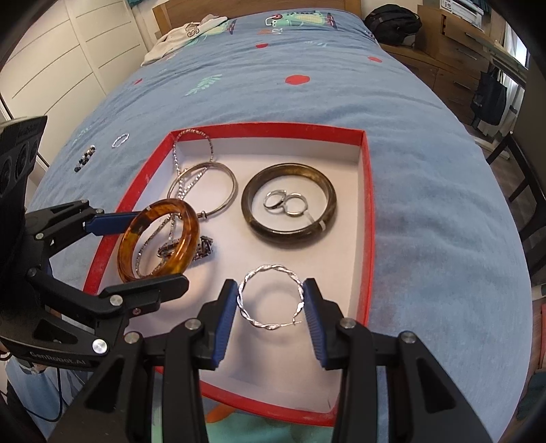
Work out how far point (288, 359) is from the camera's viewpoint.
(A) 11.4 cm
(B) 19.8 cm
(A) 11.4 cm
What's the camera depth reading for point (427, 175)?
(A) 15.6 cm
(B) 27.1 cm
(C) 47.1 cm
(A) 15.6 cm
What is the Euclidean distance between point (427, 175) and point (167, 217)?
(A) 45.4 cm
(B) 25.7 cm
(B) 25.7 cm
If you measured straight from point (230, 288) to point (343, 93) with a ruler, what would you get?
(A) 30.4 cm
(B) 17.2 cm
(A) 30.4 cm
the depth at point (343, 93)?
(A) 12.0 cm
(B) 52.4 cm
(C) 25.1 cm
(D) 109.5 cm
(C) 25.1 cm
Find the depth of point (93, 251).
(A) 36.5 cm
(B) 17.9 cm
(B) 17.9 cm
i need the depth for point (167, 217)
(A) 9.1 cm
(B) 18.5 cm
(B) 18.5 cm
